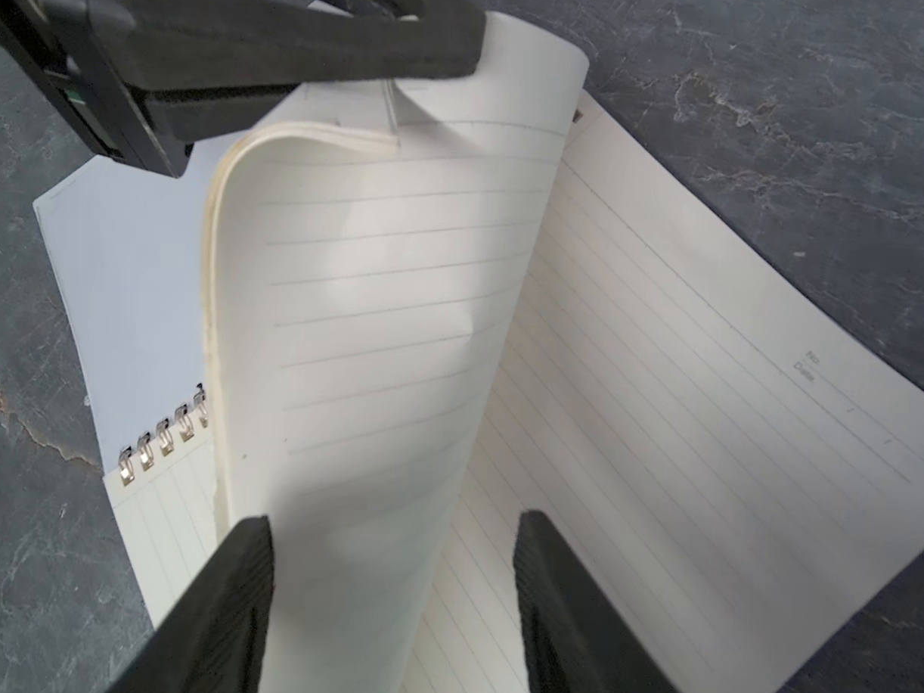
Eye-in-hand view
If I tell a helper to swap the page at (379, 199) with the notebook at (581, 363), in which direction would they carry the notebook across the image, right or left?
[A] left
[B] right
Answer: [A]
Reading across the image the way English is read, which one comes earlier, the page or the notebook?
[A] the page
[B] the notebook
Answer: [A]
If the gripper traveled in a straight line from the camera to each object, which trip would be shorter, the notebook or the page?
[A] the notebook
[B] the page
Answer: [B]
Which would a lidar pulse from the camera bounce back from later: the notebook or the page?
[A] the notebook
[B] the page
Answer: [A]
